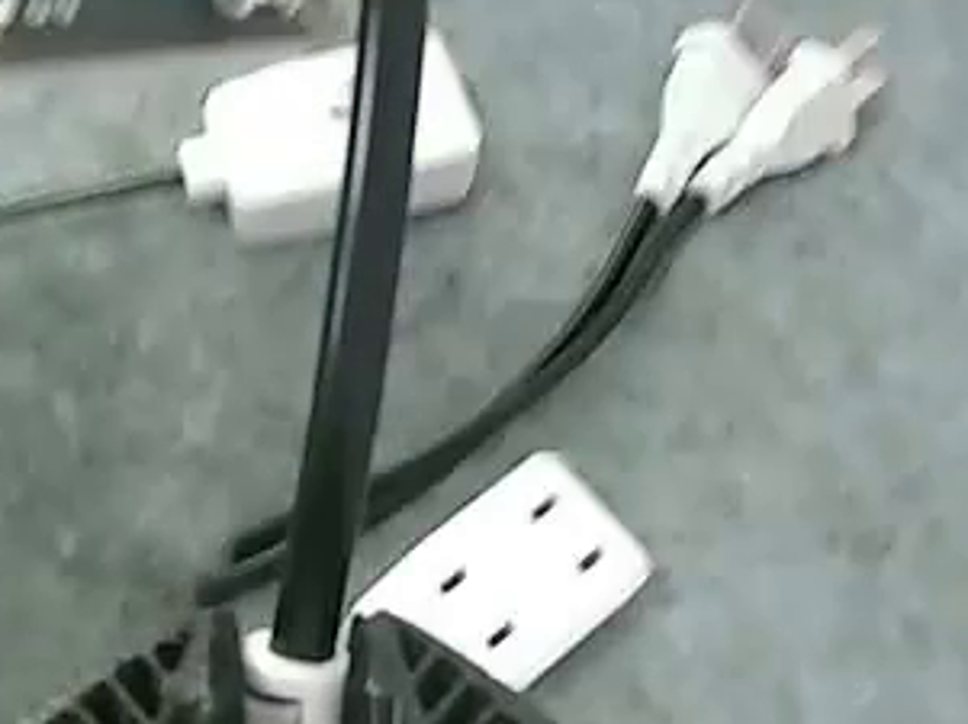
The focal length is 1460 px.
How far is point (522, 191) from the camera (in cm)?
30.0
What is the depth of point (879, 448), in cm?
28.4
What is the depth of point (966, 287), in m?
0.301
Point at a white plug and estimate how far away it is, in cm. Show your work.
Pixel: (802, 117)
Opposite edges: (759, 97), (835, 156)
Span in pixels = sqrt((835 - 759)^2 + (156 - 97)^2) = 96 px
Real span ≈ 2.1 cm
Distance from the camera = focal length * real span / span in pixels = 1460 * 2.1 / 96 = 31.9 cm
